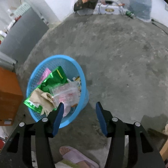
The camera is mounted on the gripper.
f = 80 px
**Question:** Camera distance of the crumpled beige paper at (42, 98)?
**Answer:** The depth is 24.8 centimetres.

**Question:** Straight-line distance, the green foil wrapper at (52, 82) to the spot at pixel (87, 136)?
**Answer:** Around 33.2 centimetres, point to point.

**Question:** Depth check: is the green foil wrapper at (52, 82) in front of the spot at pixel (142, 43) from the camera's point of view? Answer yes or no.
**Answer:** Yes.

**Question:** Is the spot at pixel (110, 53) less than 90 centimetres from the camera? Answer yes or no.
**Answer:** Yes.

